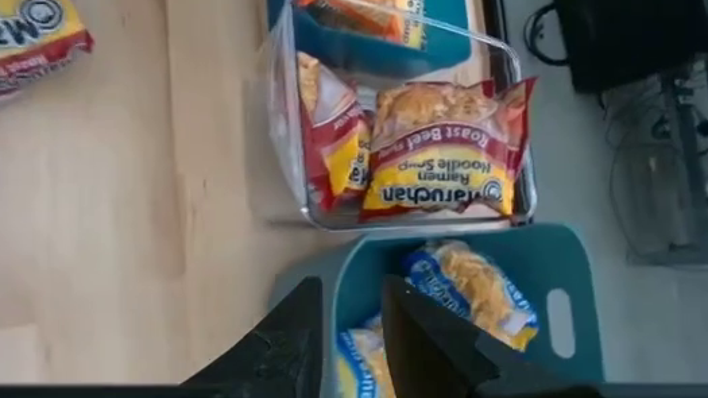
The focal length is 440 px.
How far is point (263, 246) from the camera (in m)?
0.35
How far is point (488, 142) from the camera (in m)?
0.32
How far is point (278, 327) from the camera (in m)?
0.08
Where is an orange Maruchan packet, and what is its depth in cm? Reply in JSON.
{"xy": [332, 112], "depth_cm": 29.5}
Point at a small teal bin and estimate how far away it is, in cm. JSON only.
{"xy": [538, 252], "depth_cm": 39.6}
